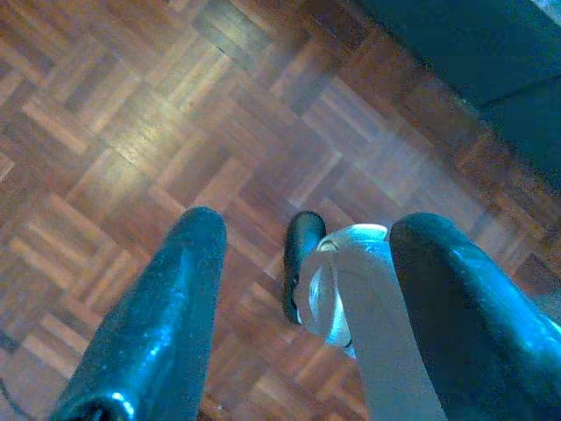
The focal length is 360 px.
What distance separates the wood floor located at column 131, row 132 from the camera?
Roughly 24.6 in from the viewpoint.
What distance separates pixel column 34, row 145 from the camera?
Roughly 24.4 in from the viewpoint.
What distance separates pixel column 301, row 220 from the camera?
Roughly 25.0 in from the viewpoint.
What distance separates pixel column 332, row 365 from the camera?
Roughly 26.5 in from the viewpoint.
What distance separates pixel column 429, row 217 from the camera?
Roughly 3.5 in from the viewpoint.
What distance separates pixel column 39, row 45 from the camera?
Roughly 23.8 in from the viewpoint.
